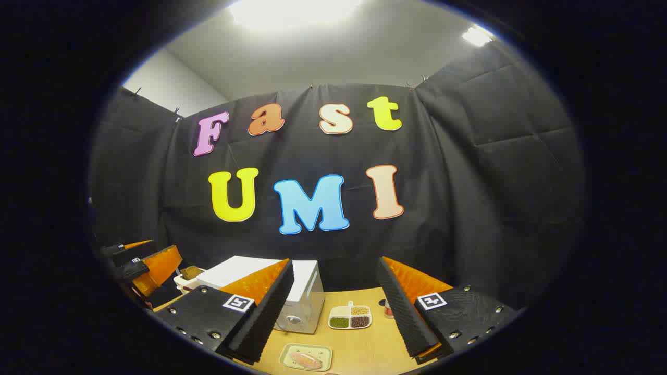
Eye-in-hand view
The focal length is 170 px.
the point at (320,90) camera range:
88.5 centimeters
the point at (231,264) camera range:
52.9 centimeters
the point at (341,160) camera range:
83.1 centimeters
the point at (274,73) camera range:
161.3 centimeters
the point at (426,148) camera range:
81.8 centimeters
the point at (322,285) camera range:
76.3 centimeters
